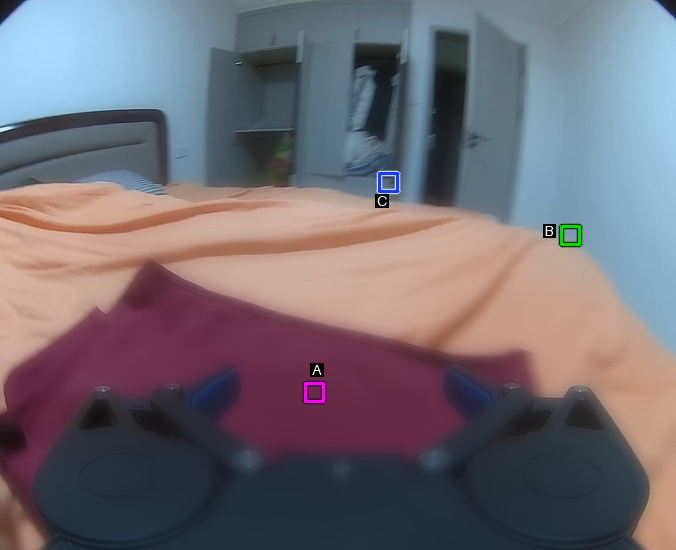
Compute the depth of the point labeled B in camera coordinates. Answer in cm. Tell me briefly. I'd estimate 197 cm.
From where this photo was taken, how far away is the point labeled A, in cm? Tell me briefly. The point labeled A sits about 21 cm away.
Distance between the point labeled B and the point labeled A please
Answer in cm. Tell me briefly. About 255 cm.
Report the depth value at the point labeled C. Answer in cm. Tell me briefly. Somewhere near 261 cm.
